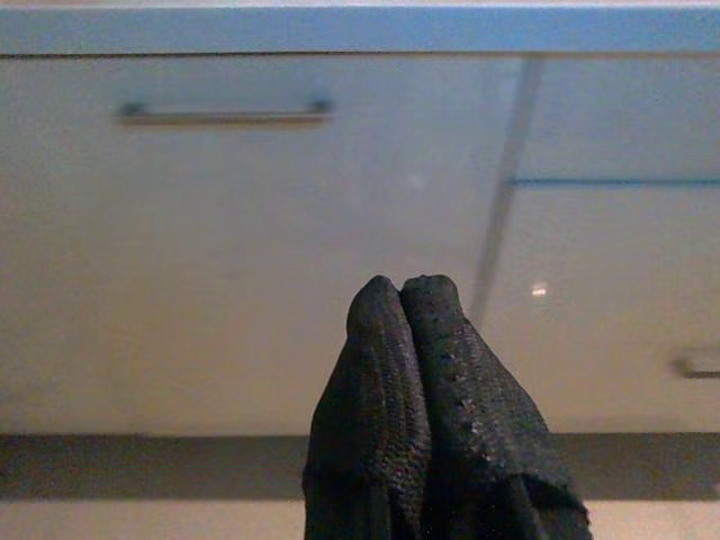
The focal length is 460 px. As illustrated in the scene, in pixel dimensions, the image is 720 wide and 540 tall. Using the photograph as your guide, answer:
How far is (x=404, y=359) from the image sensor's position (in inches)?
2.71

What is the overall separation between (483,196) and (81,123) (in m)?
0.43

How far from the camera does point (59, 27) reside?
1.314 feet

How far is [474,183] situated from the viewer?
497 millimetres

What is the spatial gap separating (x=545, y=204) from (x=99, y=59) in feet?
1.55

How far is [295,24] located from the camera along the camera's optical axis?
38.9 cm

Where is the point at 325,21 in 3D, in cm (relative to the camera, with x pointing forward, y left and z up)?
(38.8, 3.4, 21.3)

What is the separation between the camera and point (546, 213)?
20.37 inches

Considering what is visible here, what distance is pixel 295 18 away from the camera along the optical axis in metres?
0.39

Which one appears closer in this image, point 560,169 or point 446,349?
point 446,349

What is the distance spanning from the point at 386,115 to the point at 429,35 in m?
0.08

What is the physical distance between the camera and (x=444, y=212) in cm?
52.1

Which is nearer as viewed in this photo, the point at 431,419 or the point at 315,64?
the point at 431,419

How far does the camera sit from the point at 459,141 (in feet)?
1.52

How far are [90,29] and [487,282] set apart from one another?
50.2 centimetres

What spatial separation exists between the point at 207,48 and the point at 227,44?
1.9 cm

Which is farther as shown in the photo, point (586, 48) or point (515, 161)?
point (515, 161)

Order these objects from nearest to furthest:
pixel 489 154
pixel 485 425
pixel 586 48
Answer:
1. pixel 485 425
2. pixel 586 48
3. pixel 489 154

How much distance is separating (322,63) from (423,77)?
0.308 ft

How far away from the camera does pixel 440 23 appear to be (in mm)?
387

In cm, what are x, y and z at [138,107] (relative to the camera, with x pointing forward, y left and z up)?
(44.6, 22.3, 16.1)

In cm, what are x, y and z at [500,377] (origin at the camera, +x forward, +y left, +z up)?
(6.9, -2.0, -1.6)

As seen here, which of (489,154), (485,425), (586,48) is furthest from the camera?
(489,154)
